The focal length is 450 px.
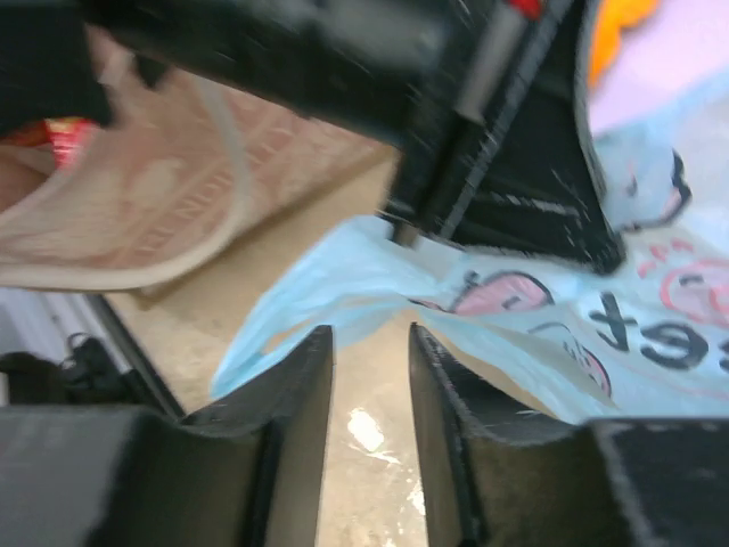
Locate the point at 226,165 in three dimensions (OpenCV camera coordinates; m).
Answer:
(-0.113, -0.088, 0.343)

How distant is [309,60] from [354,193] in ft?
1.080

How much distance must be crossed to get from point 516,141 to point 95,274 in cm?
29.5

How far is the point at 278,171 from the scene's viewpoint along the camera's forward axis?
389 mm

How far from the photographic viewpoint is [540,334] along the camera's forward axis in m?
0.204

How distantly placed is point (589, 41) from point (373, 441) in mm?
336

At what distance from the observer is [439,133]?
0.425ft

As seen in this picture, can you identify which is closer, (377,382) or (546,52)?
(546,52)

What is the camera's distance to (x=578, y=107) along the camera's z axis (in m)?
0.133

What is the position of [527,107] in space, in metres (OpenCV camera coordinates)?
(0.047, -0.052, 0.135)

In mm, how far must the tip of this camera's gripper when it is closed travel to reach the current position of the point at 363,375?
261

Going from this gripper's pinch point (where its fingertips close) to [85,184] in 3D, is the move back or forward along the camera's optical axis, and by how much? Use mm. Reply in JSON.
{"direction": "forward", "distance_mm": 107}

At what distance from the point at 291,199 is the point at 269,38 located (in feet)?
1.047

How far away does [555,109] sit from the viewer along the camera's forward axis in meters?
0.135

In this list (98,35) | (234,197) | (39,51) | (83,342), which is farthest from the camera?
(83,342)

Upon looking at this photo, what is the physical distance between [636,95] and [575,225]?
1.032 ft

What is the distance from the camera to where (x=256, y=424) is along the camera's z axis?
6.8 cm

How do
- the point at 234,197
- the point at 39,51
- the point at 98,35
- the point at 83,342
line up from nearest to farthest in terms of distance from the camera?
the point at 39,51 < the point at 98,35 < the point at 234,197 < the point at 83,342

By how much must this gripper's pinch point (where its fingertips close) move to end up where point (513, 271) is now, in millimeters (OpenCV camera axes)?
(61, -22, 42)

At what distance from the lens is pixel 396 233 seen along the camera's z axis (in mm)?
149

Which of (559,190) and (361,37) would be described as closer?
(361,37)

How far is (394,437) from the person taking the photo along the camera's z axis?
1.240 feet

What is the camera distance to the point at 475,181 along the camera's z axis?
151mm

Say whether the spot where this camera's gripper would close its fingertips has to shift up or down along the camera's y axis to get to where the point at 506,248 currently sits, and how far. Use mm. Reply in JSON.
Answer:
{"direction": "up", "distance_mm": 30}

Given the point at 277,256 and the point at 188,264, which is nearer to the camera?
the point at 188,264

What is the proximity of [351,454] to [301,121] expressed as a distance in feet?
0.918

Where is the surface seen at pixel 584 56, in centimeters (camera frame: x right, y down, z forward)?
(5.8, -6.2, 12.3)
